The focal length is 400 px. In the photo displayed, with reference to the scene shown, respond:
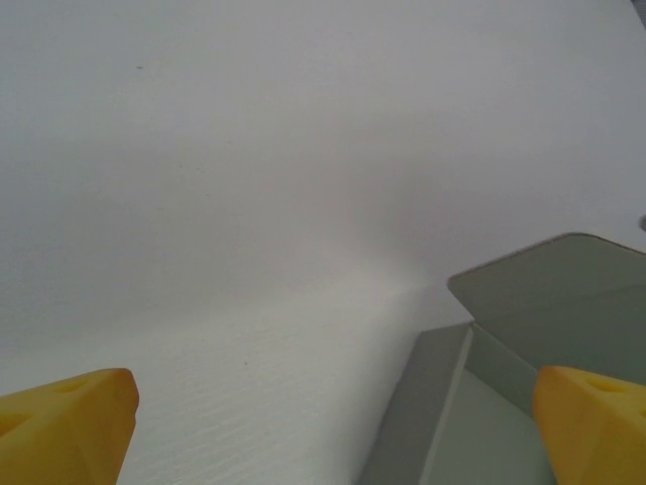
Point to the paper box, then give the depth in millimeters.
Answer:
(525, 332), 203 millimeters

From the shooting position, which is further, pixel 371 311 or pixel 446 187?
pixel 446 187

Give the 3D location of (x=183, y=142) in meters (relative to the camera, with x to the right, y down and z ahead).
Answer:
(-0.079, -0.057, 0.228)

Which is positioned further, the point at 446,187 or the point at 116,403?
the point at 446,187

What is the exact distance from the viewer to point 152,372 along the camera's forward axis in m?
0.186

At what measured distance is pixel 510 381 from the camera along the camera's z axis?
0.786 ft

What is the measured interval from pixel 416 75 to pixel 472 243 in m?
0.152

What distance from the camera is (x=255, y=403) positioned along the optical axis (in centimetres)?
20.1

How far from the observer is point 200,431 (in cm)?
18.6

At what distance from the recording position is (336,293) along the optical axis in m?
0.240

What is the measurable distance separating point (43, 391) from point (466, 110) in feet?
1.195

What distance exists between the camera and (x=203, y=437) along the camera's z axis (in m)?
0.186

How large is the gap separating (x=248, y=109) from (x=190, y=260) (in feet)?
0.353

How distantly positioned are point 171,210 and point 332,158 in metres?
0.114

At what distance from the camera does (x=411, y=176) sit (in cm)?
29.9

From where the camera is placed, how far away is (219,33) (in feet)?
0.864

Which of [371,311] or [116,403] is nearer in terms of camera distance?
[116,403]

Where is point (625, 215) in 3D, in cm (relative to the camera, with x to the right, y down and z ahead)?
(32.6, -2.9, 41.7)
